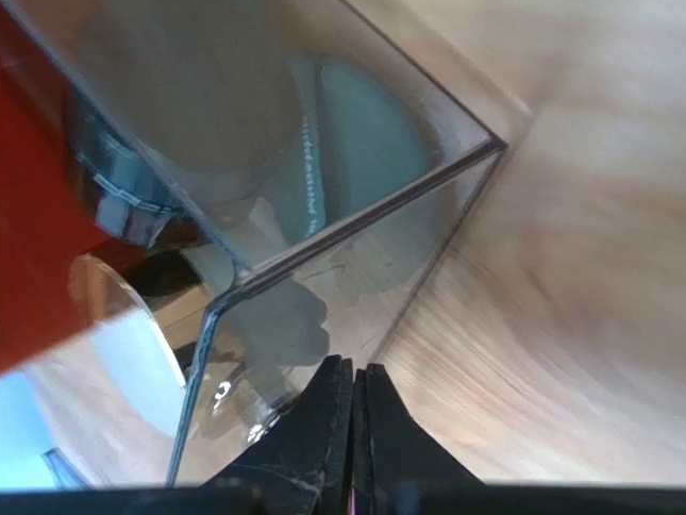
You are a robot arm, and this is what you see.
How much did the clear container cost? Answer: Can't tell from the photo
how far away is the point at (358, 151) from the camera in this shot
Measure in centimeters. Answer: 13.6 cm
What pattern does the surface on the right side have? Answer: Streaky wood grain
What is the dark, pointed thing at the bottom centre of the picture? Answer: The gripper's fingers
